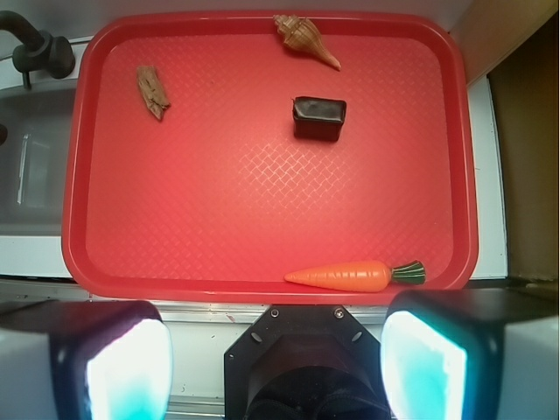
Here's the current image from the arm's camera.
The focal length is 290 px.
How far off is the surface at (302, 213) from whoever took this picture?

about 0.294 meters

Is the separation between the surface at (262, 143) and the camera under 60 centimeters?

yep

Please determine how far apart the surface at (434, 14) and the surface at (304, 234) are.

about 0.286 meters

